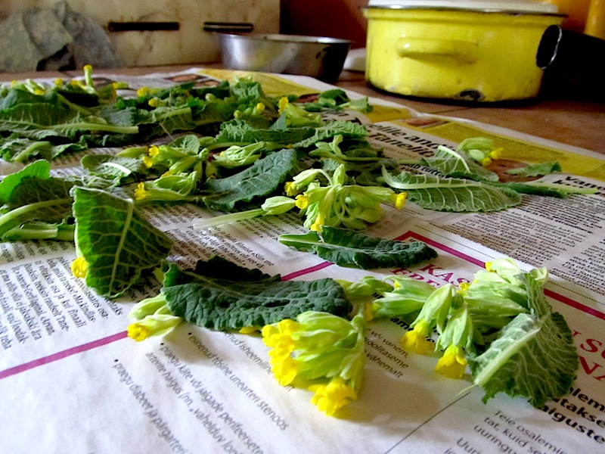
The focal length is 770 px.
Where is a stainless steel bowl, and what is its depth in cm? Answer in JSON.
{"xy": [284, 54], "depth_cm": 101.8}
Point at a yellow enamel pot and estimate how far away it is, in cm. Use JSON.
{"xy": [455, 52], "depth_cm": 87.8}
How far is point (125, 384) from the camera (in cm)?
46.5
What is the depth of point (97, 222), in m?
0.52
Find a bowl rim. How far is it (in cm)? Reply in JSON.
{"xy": [282, 38], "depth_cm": 110.9}
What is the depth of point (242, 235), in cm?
56.9
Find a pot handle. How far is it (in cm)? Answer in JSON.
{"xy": [438, 48], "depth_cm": 87.8}
